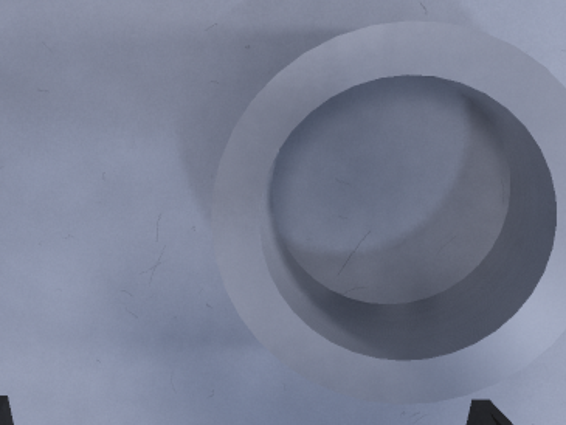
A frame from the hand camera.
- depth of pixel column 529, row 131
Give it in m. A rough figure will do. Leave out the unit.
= 0.19
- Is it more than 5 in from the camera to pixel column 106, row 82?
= yep
